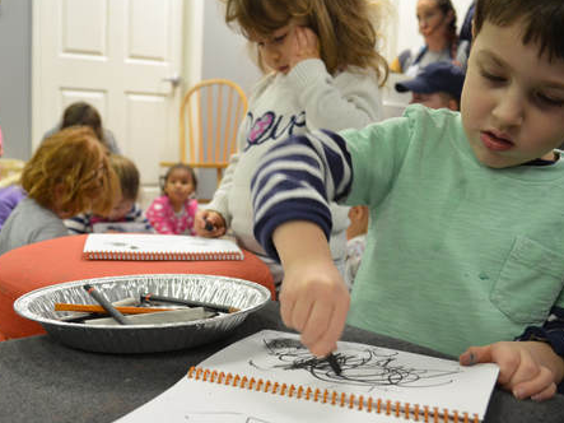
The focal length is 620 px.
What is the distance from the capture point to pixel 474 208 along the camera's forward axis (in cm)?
67

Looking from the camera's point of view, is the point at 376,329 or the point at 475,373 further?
the point at 376,329

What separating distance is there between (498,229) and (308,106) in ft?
1.97

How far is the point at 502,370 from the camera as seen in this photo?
466mm

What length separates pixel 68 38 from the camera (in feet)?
11.6

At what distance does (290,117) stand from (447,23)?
2.10 meters

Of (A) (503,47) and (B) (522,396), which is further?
(A) (503,47)

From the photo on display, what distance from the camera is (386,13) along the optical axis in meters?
1.50

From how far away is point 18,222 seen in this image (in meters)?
1.49

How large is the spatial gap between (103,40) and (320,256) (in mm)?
3544

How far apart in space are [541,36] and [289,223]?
284 millimetres

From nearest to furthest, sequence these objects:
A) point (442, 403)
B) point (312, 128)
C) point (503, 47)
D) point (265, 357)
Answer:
1. point (442, 403)
2. point (265, 357)
3. point (503, 47)
4. point (312, 128)

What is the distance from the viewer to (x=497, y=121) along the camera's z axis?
0.60 meters

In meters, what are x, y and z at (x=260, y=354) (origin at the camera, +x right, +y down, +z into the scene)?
(-0.02, 0.11, 0.49)

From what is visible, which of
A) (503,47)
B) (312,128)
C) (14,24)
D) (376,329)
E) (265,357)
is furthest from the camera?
(14,24)

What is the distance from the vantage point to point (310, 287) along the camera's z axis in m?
0.41

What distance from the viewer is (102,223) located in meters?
2.07

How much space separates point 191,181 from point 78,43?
1.31 m

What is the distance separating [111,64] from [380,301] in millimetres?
3349

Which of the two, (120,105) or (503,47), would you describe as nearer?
(503,47)

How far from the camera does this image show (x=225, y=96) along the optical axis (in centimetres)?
395

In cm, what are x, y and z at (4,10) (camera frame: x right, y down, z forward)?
(-151, -109, 332)

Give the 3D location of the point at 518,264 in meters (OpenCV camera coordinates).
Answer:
(0.24, 0.05, 0.65)
